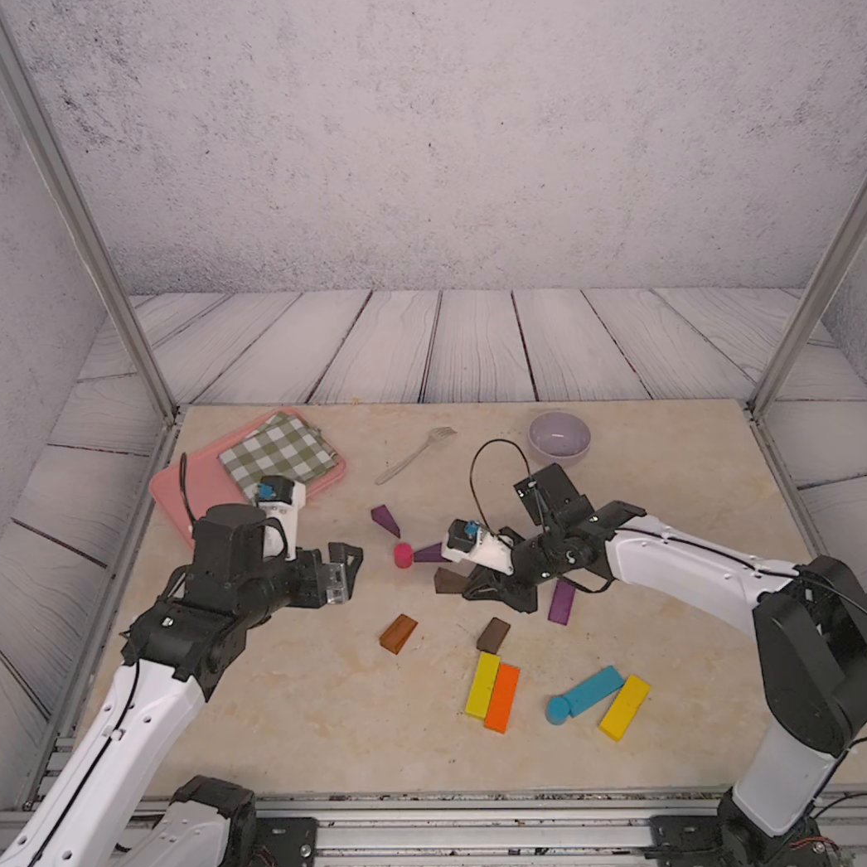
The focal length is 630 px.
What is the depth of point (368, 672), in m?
0.896
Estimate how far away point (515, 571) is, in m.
0.782
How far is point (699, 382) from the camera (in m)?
1.241
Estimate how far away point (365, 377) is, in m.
1.217
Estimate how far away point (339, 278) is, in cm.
106.6
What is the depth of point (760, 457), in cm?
115.7
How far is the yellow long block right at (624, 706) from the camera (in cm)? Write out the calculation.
Edge pixels: (609, 736), (639, 675)
Real size ≈ 9.3 cm
Size in the image = √((639 − 609)² + (736 − 675)²) = 68 px
Distance from the camera = focal length × real size ÷ size in the image = 630 × 9.3 ÷ 68 = 86.2 cm
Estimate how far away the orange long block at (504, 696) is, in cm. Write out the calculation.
Edge pixels: (495, 729), (513, 664)
Real size ≈ 9.0 cm
Size in the image = √((513 − 495)² + (729 − 664)²) = 67 px
Distance from the camera = focal length × real size ÷ size in the image = 630 × 9.0 ÷ 67 = 84.6 cm
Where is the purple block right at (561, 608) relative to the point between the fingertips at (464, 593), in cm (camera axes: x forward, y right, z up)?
8.7, 15.2, -4.2
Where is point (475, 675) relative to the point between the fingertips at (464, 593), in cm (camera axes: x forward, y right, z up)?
1.9, 1.6, -11.8
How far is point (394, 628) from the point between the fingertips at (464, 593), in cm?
13.4
